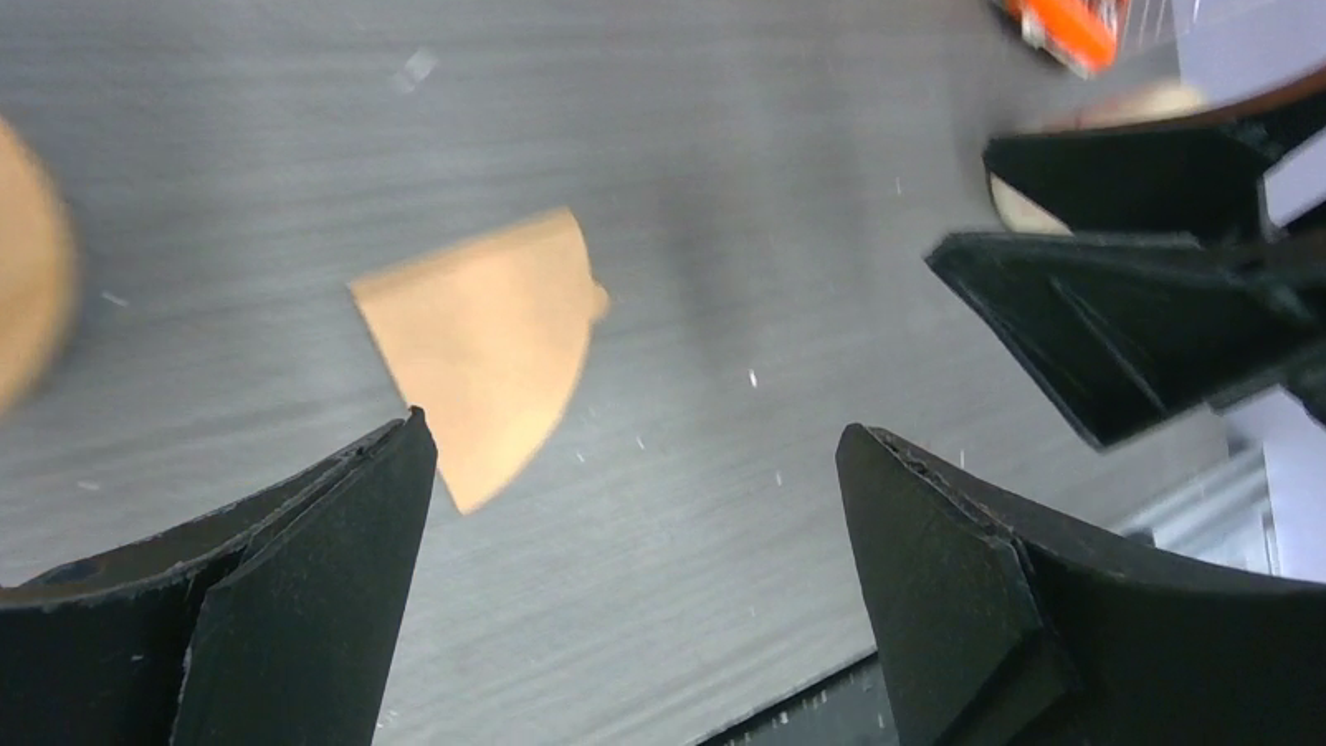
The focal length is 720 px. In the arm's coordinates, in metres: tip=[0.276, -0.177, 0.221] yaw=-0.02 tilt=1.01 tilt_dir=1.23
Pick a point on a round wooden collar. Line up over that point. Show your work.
Round wooden collar: pixel (14, 253)
Going straight down, the gripper lands at: (438, 414)
Error right in the picture ~ -0.131 m
Error up in the picture ~ 0.044 m
Picture right, in the arm's axes = (cos(yaw), sin(yaw)) = (cos(-0.02), sin(-0.02)) = (1.000, -0.020)
Picture up, in the arm's axes = (-sin(yaw), cos(yaw)) = (0.020, 1.000)
Move = error right * picture right + error up * picture up = -0.131 * (1.000, -0.020) + 0.044 * (0.020, 1.000) = (-0.130, 0.047) m
Target = tip + move = (0.276, -0.177) + (-0.130, 0.047) = (0.146, -0.130) m
Length of the move = sqrt((-0.130)**2 + 0.047**2) = 0.138 m
Lined up already (within 0.02 m)? 0.138 >= 0.02, so no
